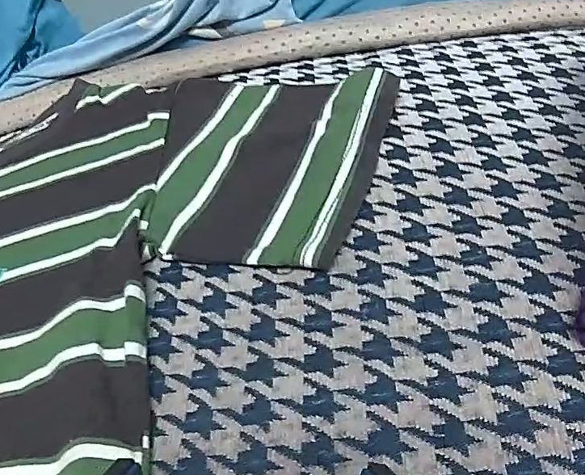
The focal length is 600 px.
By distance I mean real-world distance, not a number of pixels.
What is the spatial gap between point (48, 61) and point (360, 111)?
29.5cm

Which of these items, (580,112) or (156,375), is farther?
(580,112)

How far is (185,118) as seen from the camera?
403mm

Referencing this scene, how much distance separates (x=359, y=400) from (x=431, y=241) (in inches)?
3.69

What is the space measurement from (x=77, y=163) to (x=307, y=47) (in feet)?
0.642

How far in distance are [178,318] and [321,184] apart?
4.09 inches

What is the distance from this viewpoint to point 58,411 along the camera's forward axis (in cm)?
23.9

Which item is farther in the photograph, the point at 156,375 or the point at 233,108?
the point at 233,108

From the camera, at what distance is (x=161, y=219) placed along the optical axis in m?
0.324

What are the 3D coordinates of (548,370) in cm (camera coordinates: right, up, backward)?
(10.1, -4.9, -21.7)

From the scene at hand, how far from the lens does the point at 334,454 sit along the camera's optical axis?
8.23 inches

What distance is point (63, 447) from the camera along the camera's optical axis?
0.223 m

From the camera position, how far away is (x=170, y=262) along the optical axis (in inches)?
12.19

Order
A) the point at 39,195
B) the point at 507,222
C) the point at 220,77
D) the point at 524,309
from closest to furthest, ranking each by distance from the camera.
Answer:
the point at 524,309 < the point at 507,222 < the point at 39,195 < the point at 220,77

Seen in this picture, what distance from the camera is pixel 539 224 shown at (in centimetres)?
27.8

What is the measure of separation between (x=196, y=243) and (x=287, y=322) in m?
0.072

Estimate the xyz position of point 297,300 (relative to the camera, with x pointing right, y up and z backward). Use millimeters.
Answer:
(2, -28, -274)

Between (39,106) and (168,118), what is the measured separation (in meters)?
0.152

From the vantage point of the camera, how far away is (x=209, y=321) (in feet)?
0.907

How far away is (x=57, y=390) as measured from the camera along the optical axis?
247 mm

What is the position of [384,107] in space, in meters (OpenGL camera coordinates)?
(0.056, 0.080, -0.359)

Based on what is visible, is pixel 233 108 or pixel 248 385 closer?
pixel 248 385

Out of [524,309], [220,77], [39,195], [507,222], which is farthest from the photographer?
[220,77]
